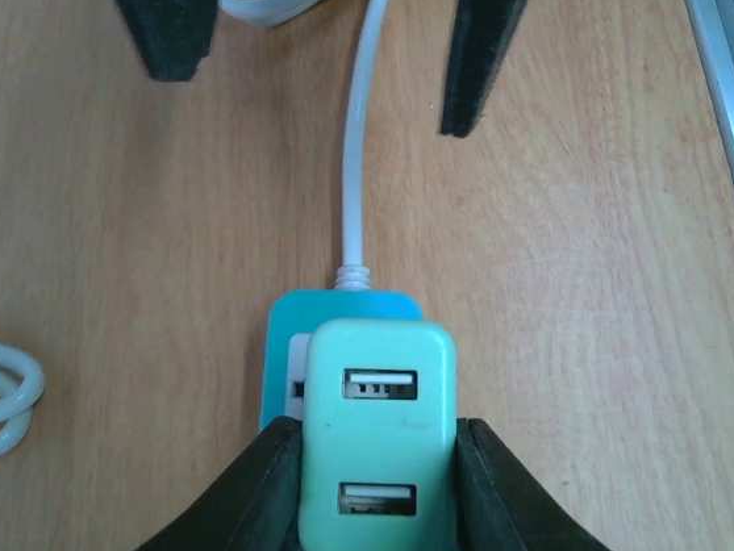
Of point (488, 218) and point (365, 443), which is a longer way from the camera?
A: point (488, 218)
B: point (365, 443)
A: point (488, 218)
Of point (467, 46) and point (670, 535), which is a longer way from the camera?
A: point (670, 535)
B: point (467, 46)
A: point (670, 535)
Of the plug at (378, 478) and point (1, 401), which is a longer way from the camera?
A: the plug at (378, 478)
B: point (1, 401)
B: point (1, 401)
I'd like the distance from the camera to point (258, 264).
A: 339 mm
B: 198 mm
B: 198 mm
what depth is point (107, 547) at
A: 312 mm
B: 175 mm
B: 175 mm
